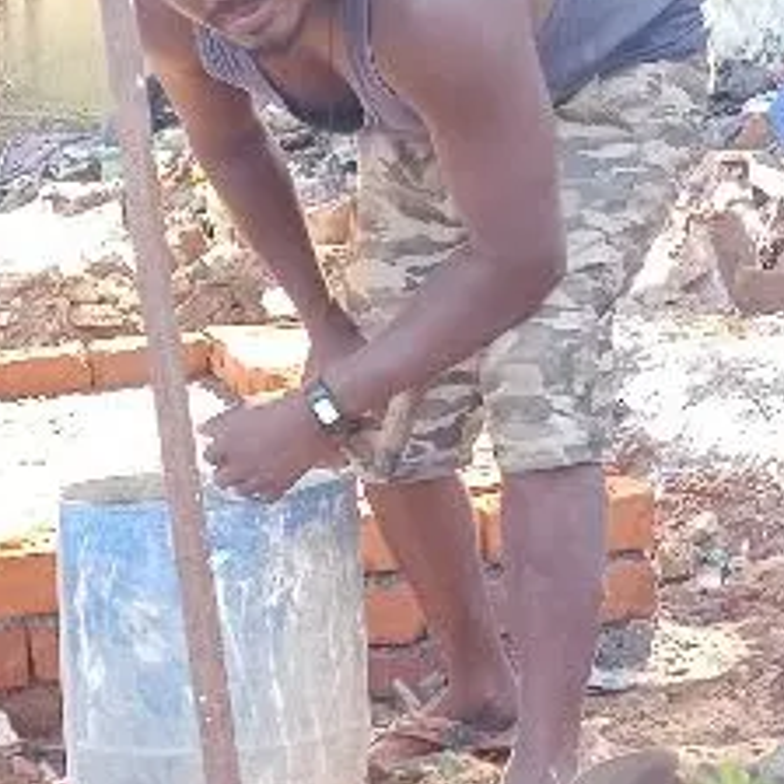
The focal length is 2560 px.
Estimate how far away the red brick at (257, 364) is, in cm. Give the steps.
Edge pixels: (209, 362), (305, 362)
True size ≈ 17.2 cm
Size in pixels = 305 − 209 = 96 px
Depth = focal length × true size / size in pixels = 2560 × 17.2 / 96 = 458.7 cm
